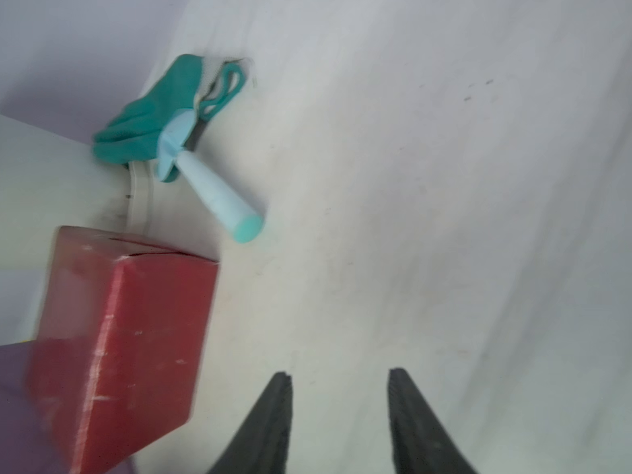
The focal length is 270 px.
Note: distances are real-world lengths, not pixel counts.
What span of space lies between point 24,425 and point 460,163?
402 millimetres

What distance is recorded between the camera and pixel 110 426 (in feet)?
0.634

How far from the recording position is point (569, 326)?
0.110m

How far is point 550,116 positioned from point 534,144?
0.046 feet

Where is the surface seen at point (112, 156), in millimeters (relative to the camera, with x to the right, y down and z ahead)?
(-215, -80, 304)

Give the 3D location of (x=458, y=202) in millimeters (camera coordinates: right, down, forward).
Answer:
(78, -18, 141)

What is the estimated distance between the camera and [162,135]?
0.268m

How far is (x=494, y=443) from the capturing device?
4.77 inches

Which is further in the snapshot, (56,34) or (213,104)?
(56,34)

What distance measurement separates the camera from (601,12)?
114 mm

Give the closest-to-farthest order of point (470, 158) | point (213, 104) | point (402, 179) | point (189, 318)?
1. point (470, 158)
2. point (402, 179)
3. point (189, 318)
4. point (213, 104)

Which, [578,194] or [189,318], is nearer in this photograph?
[578,194]

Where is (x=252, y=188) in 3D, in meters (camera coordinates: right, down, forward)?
(-0.052, -0.038, 0.234)

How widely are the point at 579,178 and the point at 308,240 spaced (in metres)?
0.151

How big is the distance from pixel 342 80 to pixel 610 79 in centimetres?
14.7

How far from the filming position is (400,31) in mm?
171

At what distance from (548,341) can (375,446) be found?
0.104 metres

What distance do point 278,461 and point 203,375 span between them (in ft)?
0.613

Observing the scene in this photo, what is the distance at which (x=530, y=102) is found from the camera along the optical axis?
0.126 metres

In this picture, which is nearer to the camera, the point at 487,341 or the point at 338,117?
the point at 487,341

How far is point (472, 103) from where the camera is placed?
0.466 ft

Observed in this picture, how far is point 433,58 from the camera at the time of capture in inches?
6.18

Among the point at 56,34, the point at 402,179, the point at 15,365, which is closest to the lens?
the point at 402,179
